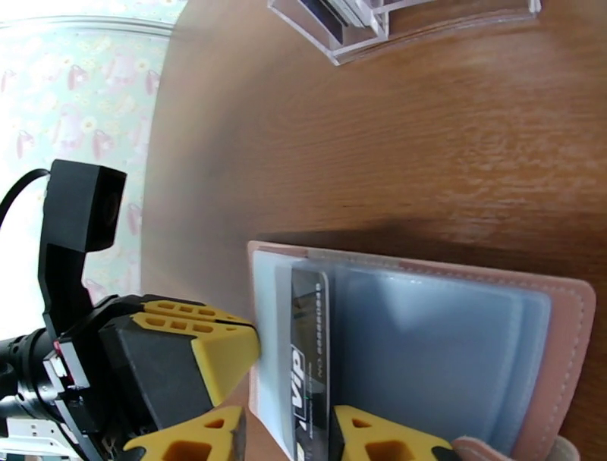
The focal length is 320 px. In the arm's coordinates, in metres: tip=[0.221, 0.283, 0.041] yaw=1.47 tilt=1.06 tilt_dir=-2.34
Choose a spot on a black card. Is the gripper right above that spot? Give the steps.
Black card: pixel (310, 402)
Where the gripper would land: (364, 390)
Error right in the picture ~ -0.010 m
Error up in the picture ~ -0.003 m
Picture right, in the arm's axes = (cos(yaw), sin(yaw)) = (cos(1.47), sin(1.47)) = (0.101, 0.995)
Picture up, in the arm's axes = (-sin(yaw), cos(yaw)) = (-0.995, 0.101)
Move = error right * picture right + error up * picture up = -0.010 * (0.101, 0.995) + (-0.003) * (-0.995, 0.101) = (0.002, -0.010) m
New position = tip + move = (0.221, 0.283) + (0.002, -0.010) = (0.223, 0.273) m
Distance to move = sqrt(0.002**2 + (-0.010)**2) = 0.010 m
Lined up (within 0.02 m)? 0.010 < 0.02, so yes
